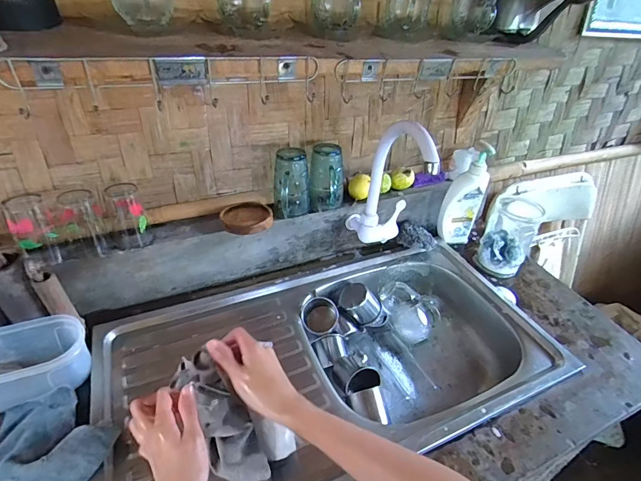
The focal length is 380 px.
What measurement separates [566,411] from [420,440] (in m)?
0.246

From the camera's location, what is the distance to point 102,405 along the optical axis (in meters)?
0.550

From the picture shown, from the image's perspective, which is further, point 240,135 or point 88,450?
point 240,135

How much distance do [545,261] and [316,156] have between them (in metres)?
0.827

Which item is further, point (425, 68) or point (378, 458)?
point (425, 68)

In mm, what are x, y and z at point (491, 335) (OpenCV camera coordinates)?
(348, 193, 761)

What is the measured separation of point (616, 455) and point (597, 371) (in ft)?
4.033

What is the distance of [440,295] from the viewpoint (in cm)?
87.1

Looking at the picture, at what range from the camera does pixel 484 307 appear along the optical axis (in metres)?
0.779

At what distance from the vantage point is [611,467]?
1427 mm

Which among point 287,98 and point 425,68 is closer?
point 425,68

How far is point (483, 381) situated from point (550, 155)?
2.463 feet

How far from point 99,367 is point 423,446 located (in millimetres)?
507

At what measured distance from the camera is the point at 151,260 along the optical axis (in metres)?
0.686

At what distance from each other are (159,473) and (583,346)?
717 millimetres

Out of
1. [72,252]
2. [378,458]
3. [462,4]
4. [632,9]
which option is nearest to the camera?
[378,458]

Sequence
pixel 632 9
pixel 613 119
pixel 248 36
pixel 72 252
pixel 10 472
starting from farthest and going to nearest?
1. pixel 613 119
2. pixel 632 9
3. pixel 72 252
4. pixel 248 36
5. pixel 10 472

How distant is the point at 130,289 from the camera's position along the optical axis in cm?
69.3

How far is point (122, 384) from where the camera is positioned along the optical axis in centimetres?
58.4

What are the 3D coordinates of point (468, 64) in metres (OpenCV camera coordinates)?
(0.247, -0.295, 0.626)

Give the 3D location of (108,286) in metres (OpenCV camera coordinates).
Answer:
(-0.375, 0.082, 0.674)

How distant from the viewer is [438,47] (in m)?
0.663

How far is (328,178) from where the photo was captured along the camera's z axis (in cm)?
75.1
